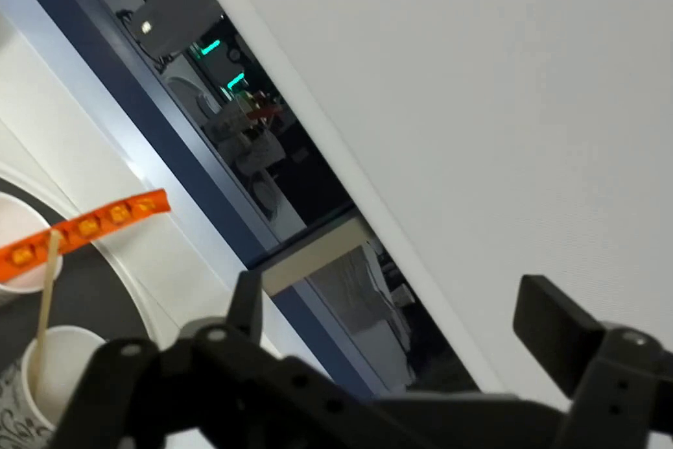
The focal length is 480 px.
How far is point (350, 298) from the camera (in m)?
1.244
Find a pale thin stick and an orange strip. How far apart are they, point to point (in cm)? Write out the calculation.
Pale thin stick: pixel (35, 361), depth ≈ 33.5 cm
Orange strip: pixel (4, 263), depth ≈ 38.4 cm
Gap in the image plane ≈ 8.4 cm
Depth gap = 38.4 - 33.5 = 4.9 cm
Total distance = sqrt(gap in the image plane^2 + depth gap^2) = sqrt(8.4^2 + 4.9^2) = 9.7 cm
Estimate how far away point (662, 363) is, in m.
0.109
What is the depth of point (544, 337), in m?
0.144
